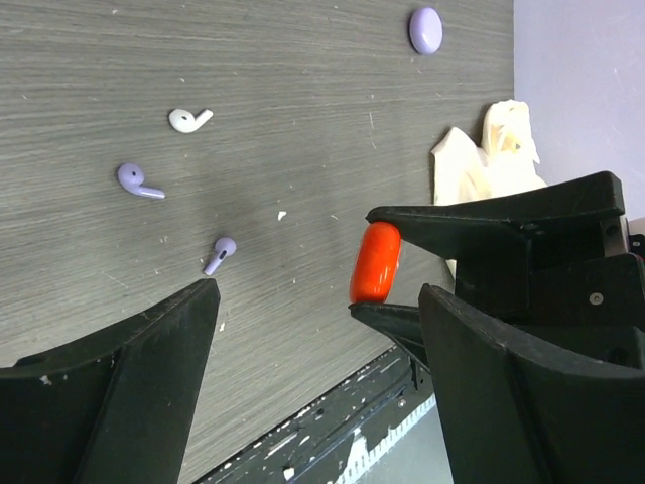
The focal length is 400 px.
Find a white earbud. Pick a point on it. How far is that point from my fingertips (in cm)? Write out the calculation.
Where the fingertips would meet: at (316, 288), depth ≈ 14.9 cm
White earbud: at (188, 120), depth ≈ 27.2 cm
Forward = object depth − fingertip depth = 27.2 − 14.9 = 12.3 cm
Right of the fingertips ≈ -9.0 cm
Down from the fingertips ≈ -10.2 cm
Distance = √(forward² + right² + down²) = √(12.3² + (-9.0)² + (-10.2)²) = 18.3 cm
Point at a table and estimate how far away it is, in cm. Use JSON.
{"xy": [303, 101], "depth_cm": 35.3}
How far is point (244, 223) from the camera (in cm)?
32.2
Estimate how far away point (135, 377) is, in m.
0.083
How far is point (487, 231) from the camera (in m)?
0.212
